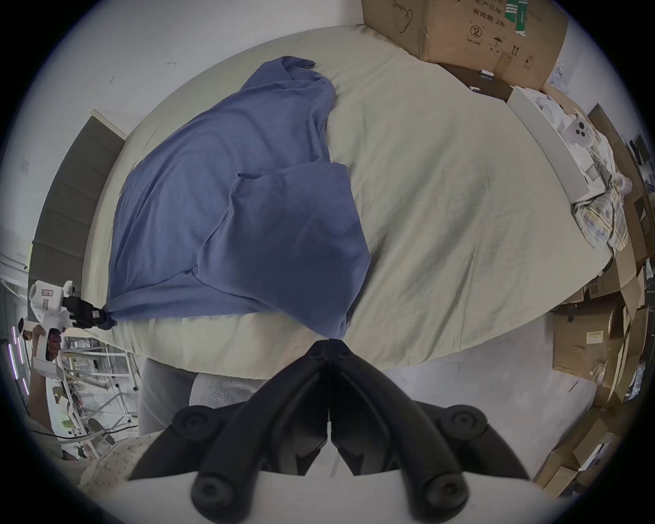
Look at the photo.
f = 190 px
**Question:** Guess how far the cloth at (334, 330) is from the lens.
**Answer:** 18.1 cm

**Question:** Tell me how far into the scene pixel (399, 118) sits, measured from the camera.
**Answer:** 22.9 cm

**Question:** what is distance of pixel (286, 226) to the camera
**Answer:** 21.7 cm

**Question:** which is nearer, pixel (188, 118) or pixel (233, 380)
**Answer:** pixel (233, 380)

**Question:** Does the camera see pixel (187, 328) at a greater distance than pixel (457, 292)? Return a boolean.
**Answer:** true

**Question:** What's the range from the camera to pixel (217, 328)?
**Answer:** 21.0 cm

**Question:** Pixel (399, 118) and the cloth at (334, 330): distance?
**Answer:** 30.8 cm

